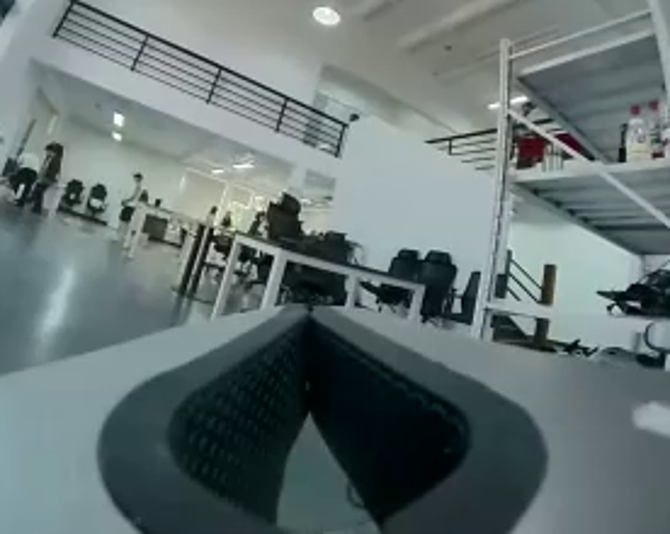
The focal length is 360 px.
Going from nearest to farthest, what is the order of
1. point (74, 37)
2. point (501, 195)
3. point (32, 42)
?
point (501, 195) → point (32, 42) → point (74, 37)

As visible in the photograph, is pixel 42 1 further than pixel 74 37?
No

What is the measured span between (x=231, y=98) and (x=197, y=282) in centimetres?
411.8

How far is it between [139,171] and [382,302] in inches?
203.35

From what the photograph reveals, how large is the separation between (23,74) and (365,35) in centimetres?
724.3

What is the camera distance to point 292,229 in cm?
368.2

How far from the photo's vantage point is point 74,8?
4.467m

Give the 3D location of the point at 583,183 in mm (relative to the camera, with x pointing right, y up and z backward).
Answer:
(893, 239, -1187)

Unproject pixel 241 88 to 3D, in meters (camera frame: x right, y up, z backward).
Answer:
(-1.834, 3.398, -6.402)

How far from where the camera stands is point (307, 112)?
7.237 m

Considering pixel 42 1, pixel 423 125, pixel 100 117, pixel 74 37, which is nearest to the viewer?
pixel 42 1

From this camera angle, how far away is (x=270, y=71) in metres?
6.640

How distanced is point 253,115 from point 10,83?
4471 millimetres

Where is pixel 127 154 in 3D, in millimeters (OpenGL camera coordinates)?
(-4129, 2011, -6396)

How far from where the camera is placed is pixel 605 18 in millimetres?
1610

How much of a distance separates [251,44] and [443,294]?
5859 millimetres

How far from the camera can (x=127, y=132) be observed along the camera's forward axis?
6.267m

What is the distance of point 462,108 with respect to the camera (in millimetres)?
8971

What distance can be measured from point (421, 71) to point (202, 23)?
5.499 meters

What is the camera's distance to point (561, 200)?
1480 mm

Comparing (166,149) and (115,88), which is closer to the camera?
(115,88)

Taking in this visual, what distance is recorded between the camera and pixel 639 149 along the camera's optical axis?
913 millimetres

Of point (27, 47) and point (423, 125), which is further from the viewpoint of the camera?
point (423, 125)
